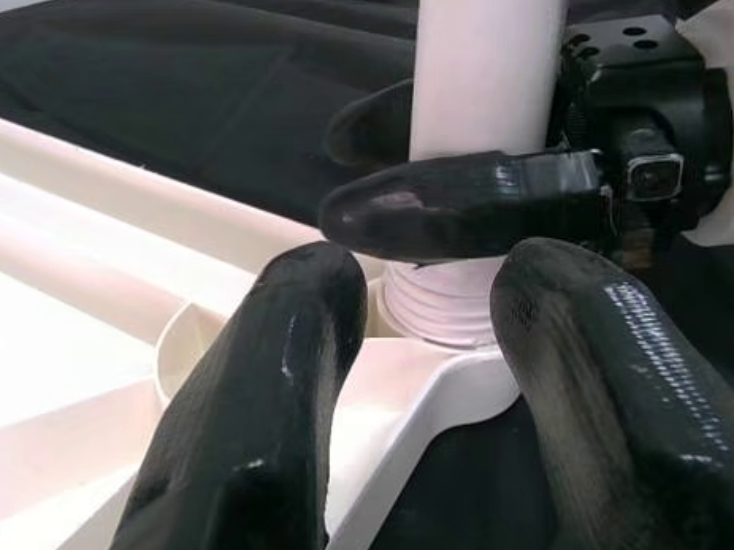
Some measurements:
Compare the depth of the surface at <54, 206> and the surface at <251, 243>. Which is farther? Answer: surface at <54, 206>
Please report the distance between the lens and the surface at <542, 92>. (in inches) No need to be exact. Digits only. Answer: 7
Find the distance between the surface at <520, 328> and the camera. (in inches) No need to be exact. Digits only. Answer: 3
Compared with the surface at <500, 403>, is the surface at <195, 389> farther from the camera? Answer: no
